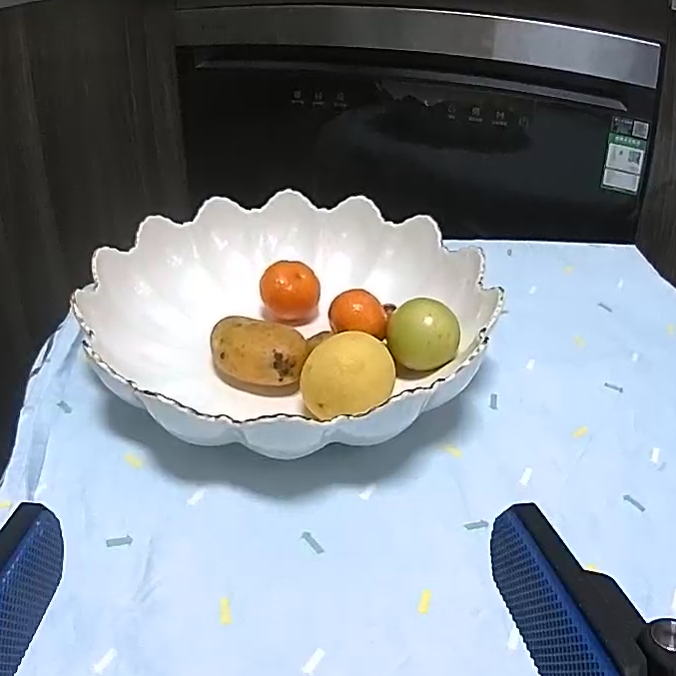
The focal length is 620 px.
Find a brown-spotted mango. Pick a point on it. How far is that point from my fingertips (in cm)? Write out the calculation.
Where the fingertips would meet: pixel (273, 506), depth ≈ 13.1 cm
Brown-spotted mango: pixel (257, 350), depth ≈ 38.3 cm
Forward = object depth - fingertip depth = 38.3 - 13.1 = 25.2 cm
Right of the fingertips ≈ -1.1 cm
Down from the fingertips ≈ -3.2 cm
Distance = √(forward² + right² + down²) = √(25.2² + (-1.1)² + (-3.2)²) = 25.4 cm
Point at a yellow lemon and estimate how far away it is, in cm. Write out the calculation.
Pixel: (349, 372)
Edge pixels: (299, 382), (394, 367)
Size in the image = √((394 - 299)² + (382 - 367)²) = 96 px
Actual size ≈ 5.6 cm
Distance from the camera = focal length × actual size / size in the image = 620 × 5.6 / 96 = 36.2 cm
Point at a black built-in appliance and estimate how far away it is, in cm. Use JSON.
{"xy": [411, 134], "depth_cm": 66.5}
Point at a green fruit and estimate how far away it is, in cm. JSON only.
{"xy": [424, 334], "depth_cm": 38.0}
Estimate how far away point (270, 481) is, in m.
0.345
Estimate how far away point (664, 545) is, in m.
0.280
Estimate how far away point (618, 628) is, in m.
0.072
